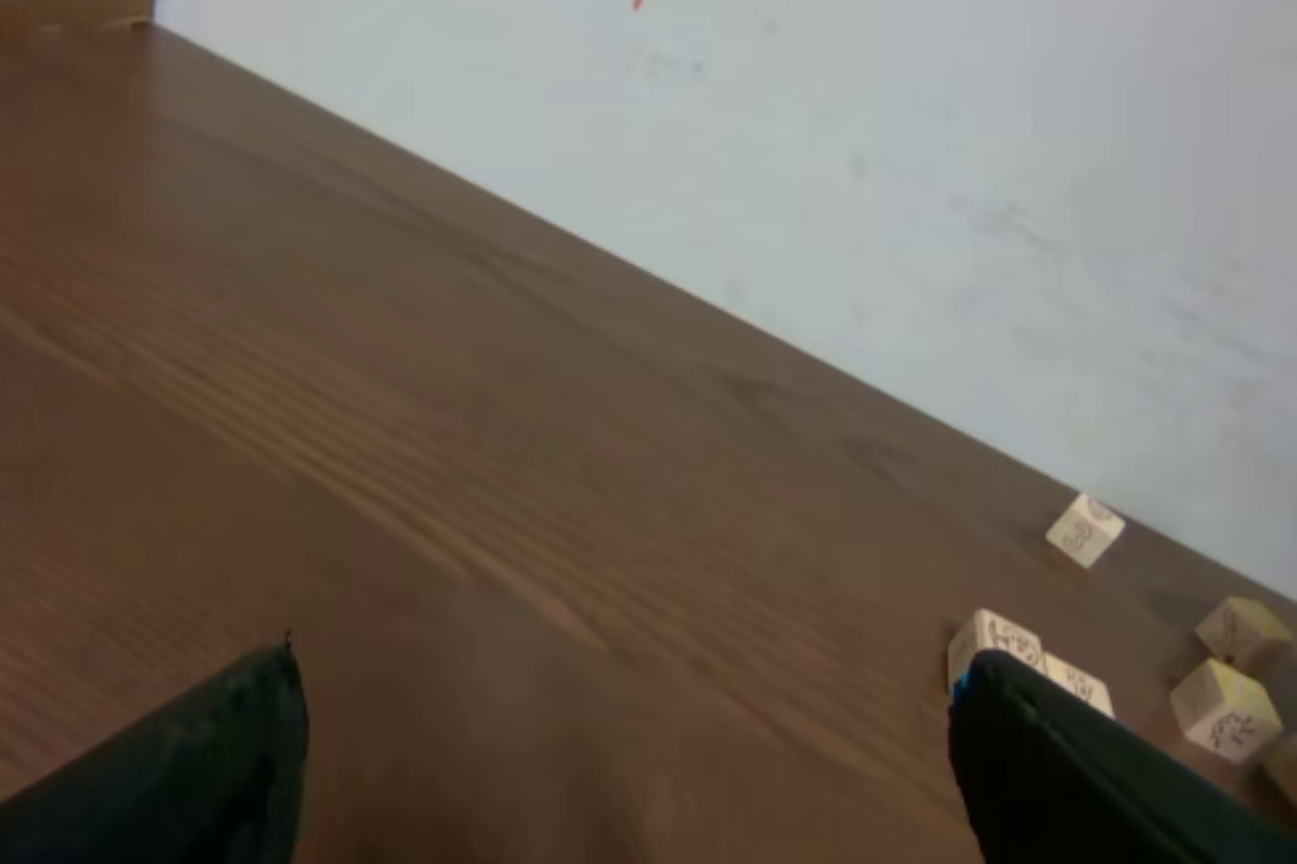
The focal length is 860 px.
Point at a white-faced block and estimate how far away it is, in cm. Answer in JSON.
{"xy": [1221, 704], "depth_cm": 41.0}
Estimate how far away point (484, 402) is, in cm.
42.5
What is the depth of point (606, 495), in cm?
40.3
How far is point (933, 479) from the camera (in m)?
0.538
